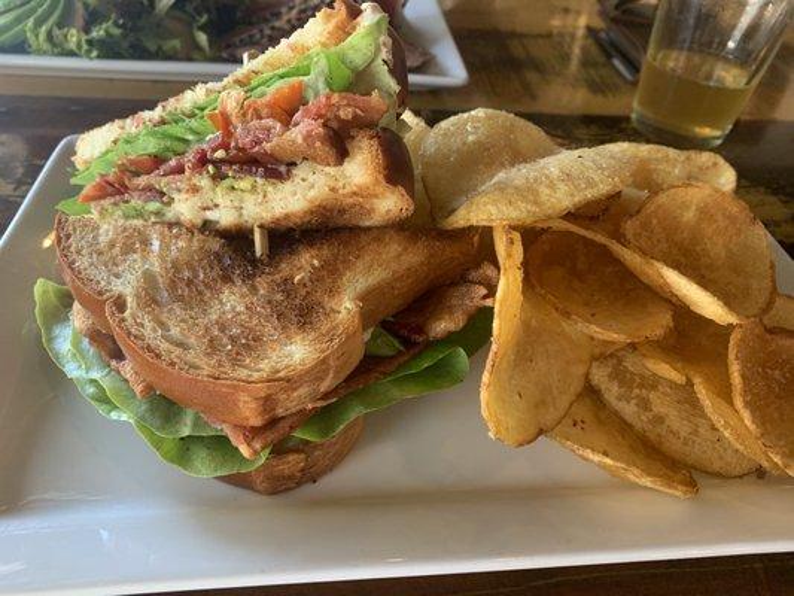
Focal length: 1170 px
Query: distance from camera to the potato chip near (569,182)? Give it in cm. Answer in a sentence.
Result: I'd say 35.5 cm.
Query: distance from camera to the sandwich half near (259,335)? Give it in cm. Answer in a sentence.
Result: I'd say 35.3 cm.
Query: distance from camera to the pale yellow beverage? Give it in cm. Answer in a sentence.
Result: I'd say 59.3 cm.
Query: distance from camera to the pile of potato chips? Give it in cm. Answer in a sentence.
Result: I'd say 38.3 cm.
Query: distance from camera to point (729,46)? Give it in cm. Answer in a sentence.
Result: I'd say 58.7 cm.
